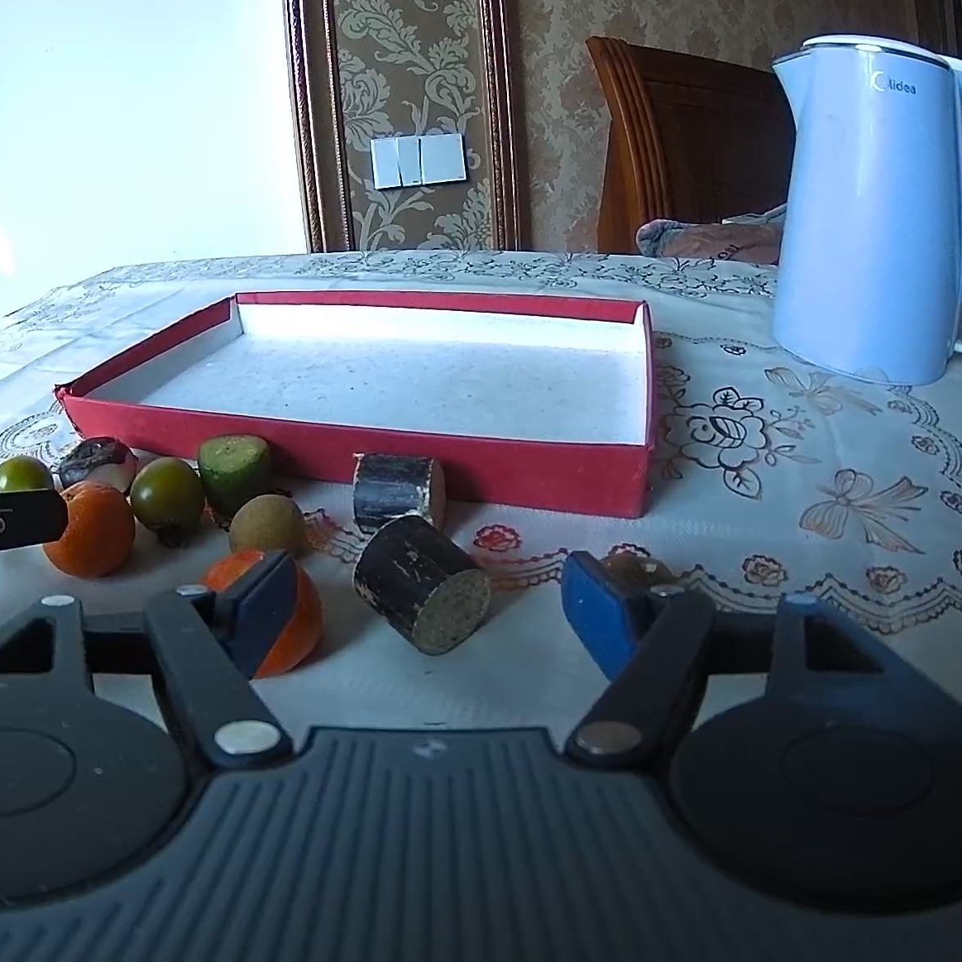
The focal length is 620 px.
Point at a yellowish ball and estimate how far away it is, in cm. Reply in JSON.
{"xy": [267, 524], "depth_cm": 22.5}
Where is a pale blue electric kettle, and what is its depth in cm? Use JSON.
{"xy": [878, 218], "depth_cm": 30.7}
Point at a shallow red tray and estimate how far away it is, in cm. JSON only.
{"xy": [316, 449], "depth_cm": 27.0}
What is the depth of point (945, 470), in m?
0.232
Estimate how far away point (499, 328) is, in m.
0.412
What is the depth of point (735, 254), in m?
0.998
